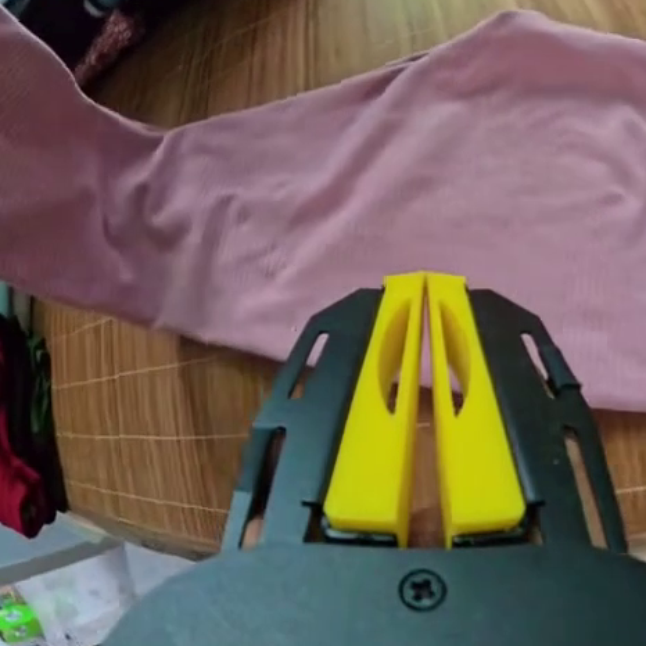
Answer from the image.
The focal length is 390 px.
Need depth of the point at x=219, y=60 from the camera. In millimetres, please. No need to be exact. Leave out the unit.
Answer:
451
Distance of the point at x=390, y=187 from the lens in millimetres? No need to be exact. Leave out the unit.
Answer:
292
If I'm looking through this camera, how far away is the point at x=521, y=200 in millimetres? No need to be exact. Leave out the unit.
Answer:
245
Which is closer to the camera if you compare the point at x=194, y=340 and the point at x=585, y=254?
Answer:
point at x=585, y=254
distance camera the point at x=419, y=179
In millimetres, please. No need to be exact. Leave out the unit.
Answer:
282
